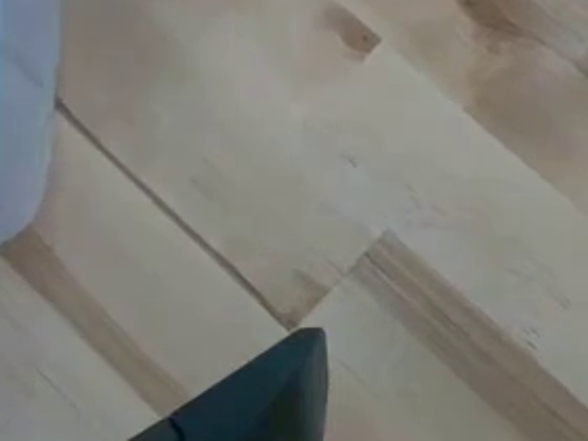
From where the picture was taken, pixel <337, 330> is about 0.208 m away.
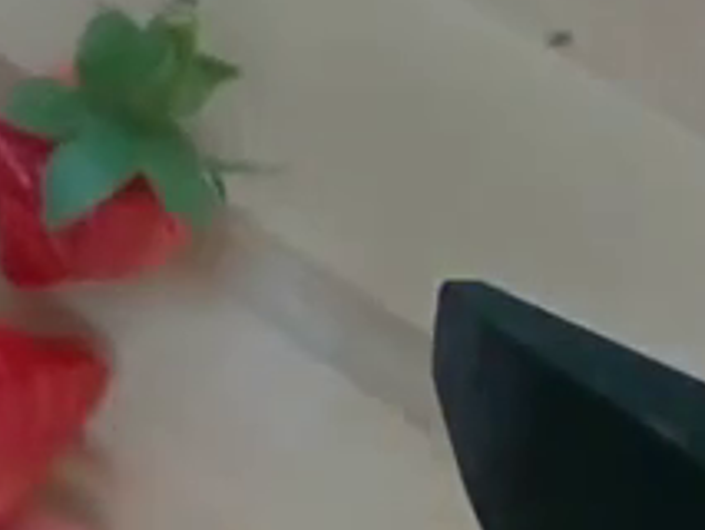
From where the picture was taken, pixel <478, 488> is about 0.105 m away.
